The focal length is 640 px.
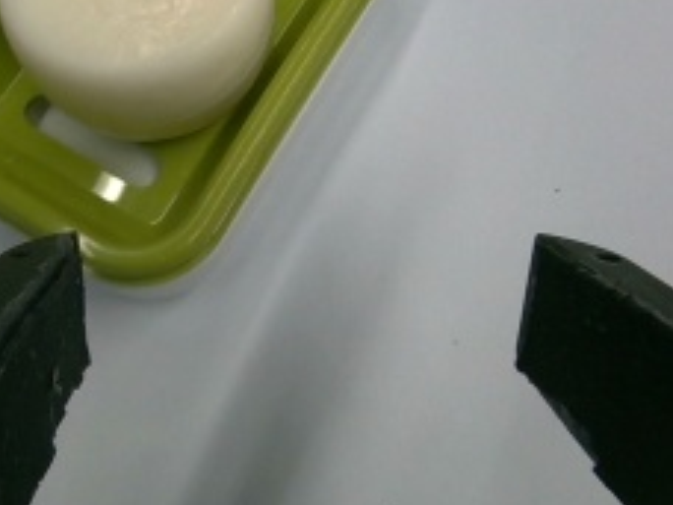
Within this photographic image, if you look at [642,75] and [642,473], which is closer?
[642,473]

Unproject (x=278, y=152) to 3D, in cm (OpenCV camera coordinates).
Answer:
(-1.6, -2.8, 17.8)

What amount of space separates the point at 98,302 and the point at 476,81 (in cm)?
12.4

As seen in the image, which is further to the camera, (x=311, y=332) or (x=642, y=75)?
(x=642, y=75)

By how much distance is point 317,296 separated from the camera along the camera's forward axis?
0.17 m

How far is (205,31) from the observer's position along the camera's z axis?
13.8 centimetres

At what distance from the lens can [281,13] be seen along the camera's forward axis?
0.585ft

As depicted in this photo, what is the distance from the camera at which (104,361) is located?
0.16 meters

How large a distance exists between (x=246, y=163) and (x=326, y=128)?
4.7 centimetres

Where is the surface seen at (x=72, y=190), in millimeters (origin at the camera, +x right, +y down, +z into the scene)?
(-70, -16, 161)

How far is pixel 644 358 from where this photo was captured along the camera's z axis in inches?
3.12

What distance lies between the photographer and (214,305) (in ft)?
0.55

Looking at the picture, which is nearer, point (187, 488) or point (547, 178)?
point (187, 488)

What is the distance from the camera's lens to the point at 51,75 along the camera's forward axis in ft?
0.44

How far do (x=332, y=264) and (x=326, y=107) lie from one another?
0.149ft

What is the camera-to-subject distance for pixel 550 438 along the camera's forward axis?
6.77 inches

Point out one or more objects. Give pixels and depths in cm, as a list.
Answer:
- soap [134,1]: 13.6 cm

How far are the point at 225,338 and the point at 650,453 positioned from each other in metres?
0.11
